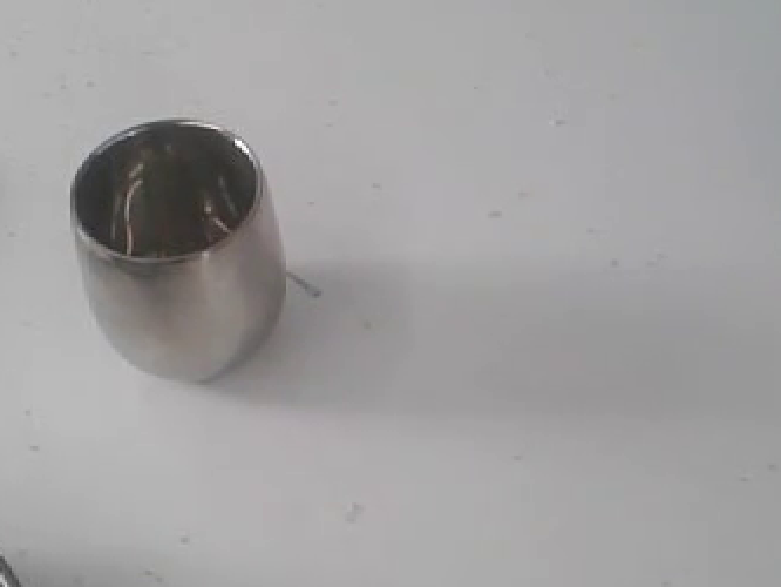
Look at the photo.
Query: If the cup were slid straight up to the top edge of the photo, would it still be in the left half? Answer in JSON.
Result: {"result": "yes"}
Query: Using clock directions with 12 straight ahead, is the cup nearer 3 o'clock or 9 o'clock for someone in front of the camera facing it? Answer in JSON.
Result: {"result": "3 o'clock"}
